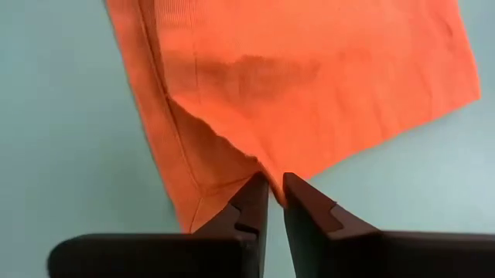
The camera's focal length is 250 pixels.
How far is the orange cloth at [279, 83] from the end of the gripper fingers, in inches? 2 inches from the fingertips.
